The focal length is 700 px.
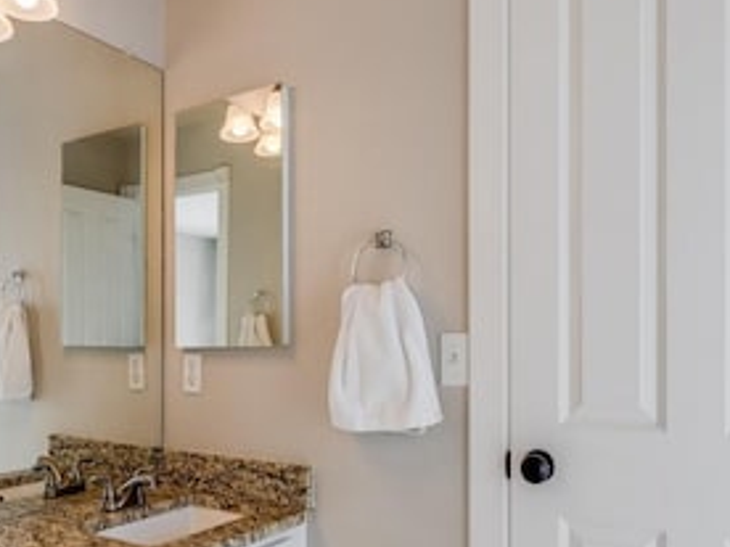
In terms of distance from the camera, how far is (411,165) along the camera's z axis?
1678 mm

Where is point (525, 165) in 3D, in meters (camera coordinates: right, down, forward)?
(0.30, -0.21, 1.55)

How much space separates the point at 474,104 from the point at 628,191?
1.18ft

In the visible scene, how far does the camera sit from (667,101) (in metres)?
1.46

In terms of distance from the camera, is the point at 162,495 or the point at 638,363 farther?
the point at 162,495

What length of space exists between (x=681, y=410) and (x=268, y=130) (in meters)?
1.12

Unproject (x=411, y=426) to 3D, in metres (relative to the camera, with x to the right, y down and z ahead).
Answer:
(0.08, 0.33, 1.51)

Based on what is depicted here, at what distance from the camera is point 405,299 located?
158cm

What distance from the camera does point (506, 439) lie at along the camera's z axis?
1520mm

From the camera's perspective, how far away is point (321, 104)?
1795 mm

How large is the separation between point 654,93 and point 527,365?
562 mm

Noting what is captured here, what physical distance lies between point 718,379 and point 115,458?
142 cm

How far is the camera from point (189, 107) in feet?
6.52

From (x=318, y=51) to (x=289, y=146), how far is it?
0.79ft

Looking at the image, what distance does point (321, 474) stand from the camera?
172cm

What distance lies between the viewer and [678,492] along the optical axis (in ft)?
4.55

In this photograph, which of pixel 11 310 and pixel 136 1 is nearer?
pixel 11 310

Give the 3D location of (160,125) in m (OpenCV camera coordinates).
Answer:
(-0.62, -0.43, 2.03)

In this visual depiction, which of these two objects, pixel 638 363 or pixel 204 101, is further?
pixel 204 101

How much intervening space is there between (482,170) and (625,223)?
0.97 feet

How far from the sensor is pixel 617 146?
4.88ft
